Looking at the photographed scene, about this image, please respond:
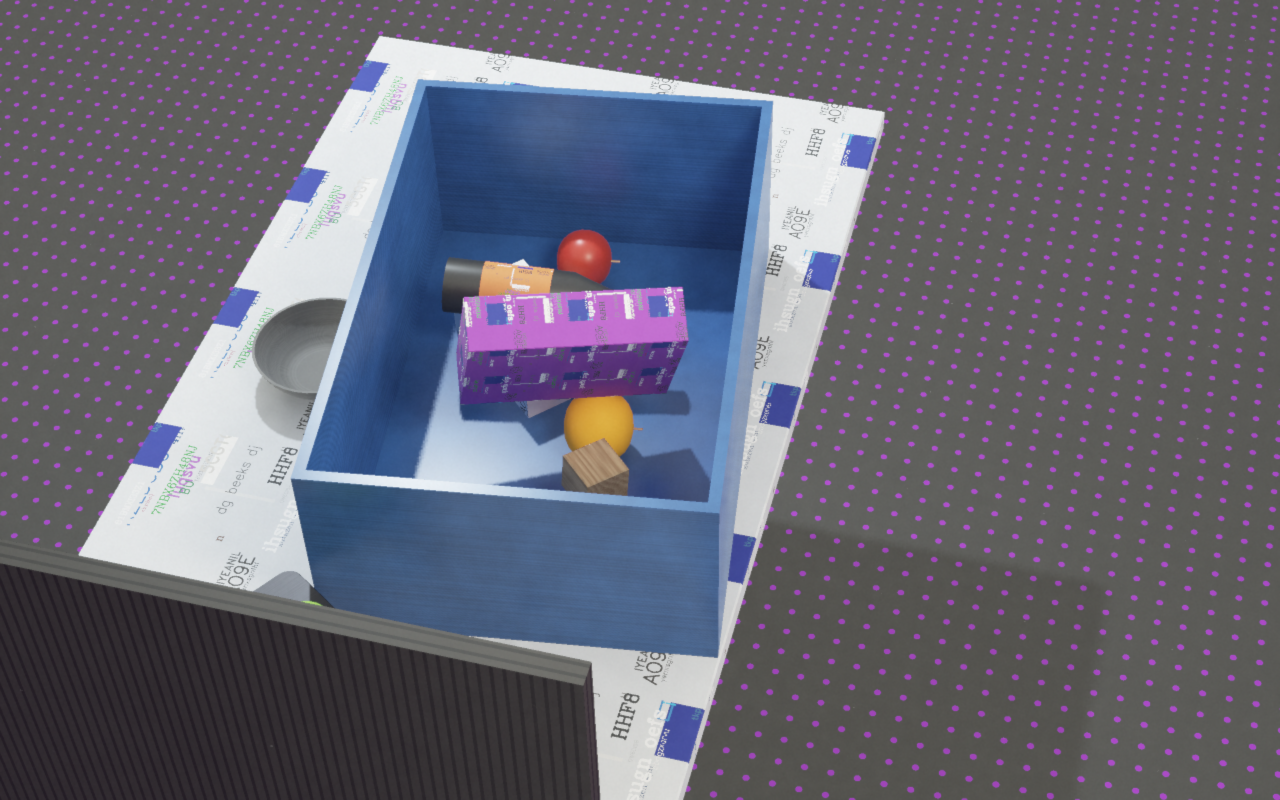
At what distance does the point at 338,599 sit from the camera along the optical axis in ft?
6.81

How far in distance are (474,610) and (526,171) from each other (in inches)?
23.35

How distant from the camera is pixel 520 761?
147.0 cm

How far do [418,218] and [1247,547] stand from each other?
4.586 ft

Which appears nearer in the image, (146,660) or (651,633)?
(146,660)

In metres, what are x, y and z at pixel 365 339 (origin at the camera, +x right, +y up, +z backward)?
(-0.282, 0.062, -2.154)

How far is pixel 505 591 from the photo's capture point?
2.03m

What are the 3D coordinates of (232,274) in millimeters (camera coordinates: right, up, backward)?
(-682, 210, -3513)

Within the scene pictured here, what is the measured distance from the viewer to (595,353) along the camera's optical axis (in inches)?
81.70

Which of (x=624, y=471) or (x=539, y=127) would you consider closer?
(x=624, y=471)

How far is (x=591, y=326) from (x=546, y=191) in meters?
0.42

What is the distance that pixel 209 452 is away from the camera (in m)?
2.27

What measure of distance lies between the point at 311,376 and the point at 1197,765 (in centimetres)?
131.1

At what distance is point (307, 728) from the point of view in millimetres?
1515

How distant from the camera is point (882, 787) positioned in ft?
9.17

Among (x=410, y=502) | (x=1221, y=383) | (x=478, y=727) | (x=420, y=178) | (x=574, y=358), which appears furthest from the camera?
(x=1221, y=383)

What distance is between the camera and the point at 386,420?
7.478ft

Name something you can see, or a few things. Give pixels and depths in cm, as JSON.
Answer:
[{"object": "cube", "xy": [595, 470], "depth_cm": 208.9}]
